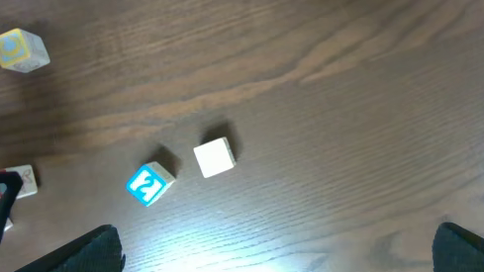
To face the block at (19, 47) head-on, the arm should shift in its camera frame up.
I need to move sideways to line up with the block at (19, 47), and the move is 24 centimetres left.
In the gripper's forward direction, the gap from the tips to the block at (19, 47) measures 23 centimetres.
